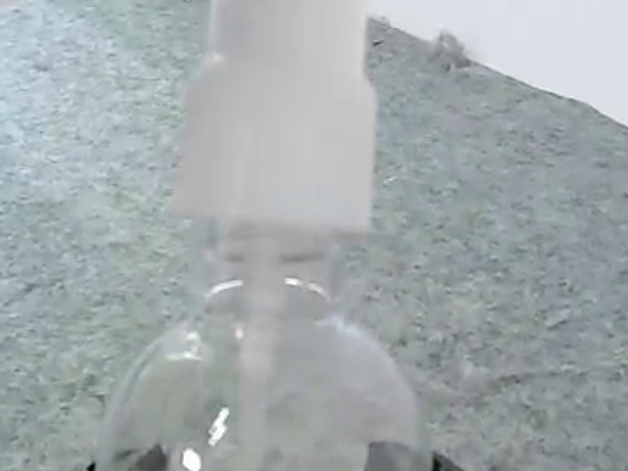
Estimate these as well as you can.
[request] camera to the spot at (516, 340) longer than camera to the spot at (63, 179)? Reply YES or NO.
[reply] NO.
[request] Please report the distance between the lens and the spot at (490, 37). (Unit: centimetres) Just the number.
[reply] 49.5
[request] depth from camera for the spot at (508, 342)
(Unit: centimetres) Just the number.
[reply] 30.9
[request] Estimate how far from the lens the spot at (504, 396) is. (Unit: centimetres) Just the number.
[reply] 28.8
[request] How far would I have to move to get from the spot at (516, 340) to the spot at (625, 300) in a straight line, in centimetres? Just the number.
[reply] 5.5
[request] Report the depth value at the spot at (125, 303). (Unit: centimetres) Just the number.
[reply] 32.0
[request] Give the 3D distance separating the spot at (63, 179) and the spot at (508, 342). (Unit: centimetres) Just the number.
[reply] 22.1
